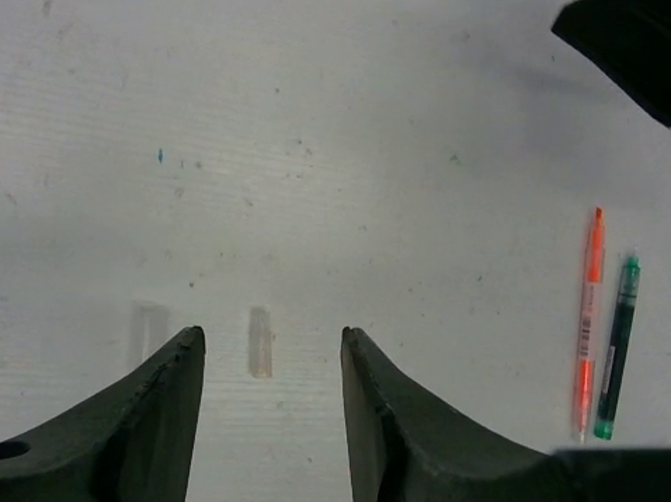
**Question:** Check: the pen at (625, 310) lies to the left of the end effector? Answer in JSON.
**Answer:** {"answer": false}

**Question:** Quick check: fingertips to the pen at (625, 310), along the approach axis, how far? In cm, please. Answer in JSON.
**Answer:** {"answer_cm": 11.7}

